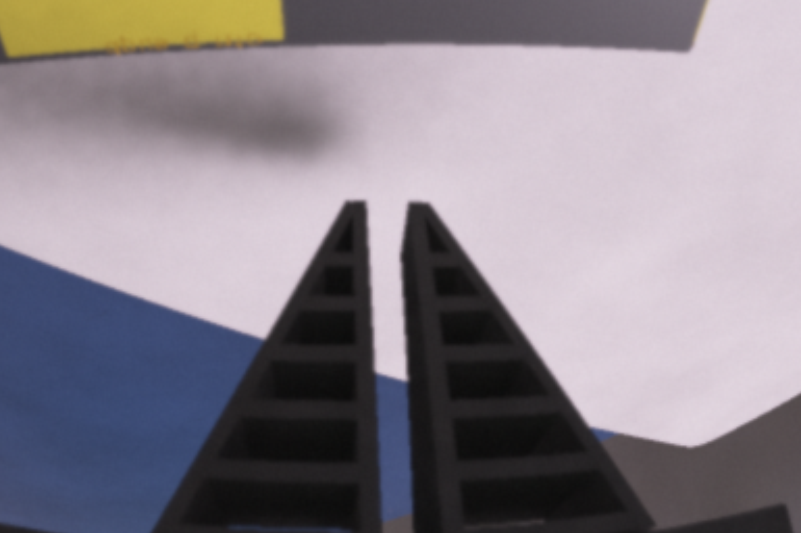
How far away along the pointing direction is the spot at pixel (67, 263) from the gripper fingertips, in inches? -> Roughly 0.8 inches.
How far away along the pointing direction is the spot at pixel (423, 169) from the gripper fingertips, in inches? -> Roughly 0.7 inches.
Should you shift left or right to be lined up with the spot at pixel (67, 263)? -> left
